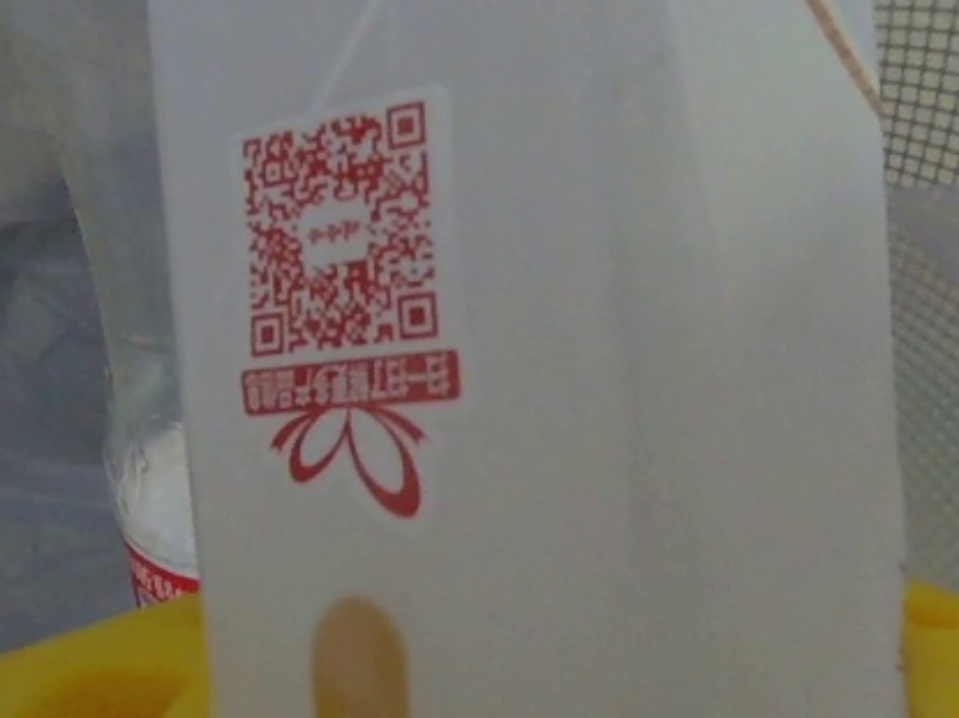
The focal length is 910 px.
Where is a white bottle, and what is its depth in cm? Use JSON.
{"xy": [514, 257], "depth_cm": 5.9}
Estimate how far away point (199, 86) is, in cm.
6.9
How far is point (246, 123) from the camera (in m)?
0.066
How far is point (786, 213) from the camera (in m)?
0.063
